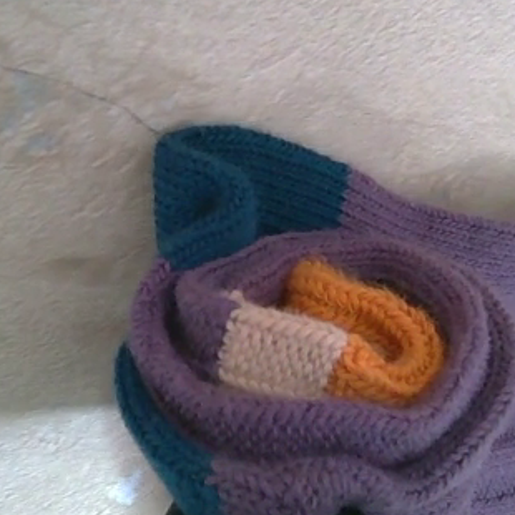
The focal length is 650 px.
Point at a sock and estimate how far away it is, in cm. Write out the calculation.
Location: (341, 338)
Endpoints: (235, 309), (434, 373)
Span in pixels = sqrt((434 - 235)^2 + (373 - 309)^2) = 209 px
True span ≈ 2.6 cm
Depth = focal length * true span / span in pixels = 650 * 2.6 / 209 = 8.1 cm
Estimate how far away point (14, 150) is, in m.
0.084
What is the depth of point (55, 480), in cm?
10.7
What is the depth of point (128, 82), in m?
0.087
